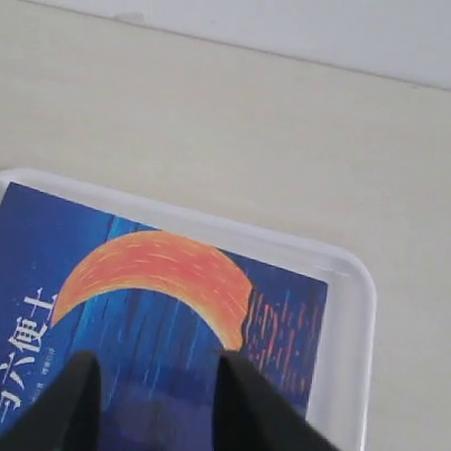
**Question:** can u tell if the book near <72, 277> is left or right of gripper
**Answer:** left

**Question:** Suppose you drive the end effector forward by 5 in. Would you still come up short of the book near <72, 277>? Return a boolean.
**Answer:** true

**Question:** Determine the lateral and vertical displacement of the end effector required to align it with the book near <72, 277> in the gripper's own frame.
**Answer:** left: 2.0 in and down: 2.3 in

